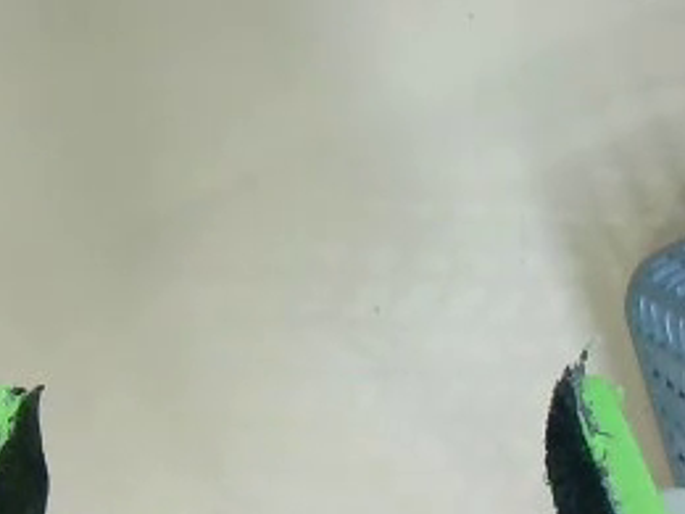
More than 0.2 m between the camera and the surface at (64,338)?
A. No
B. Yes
B.
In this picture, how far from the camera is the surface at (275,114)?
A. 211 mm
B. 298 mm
B.
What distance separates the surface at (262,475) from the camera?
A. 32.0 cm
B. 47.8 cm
A.
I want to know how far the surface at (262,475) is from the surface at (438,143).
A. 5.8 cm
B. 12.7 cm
B.
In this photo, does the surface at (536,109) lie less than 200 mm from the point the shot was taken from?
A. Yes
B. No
B.
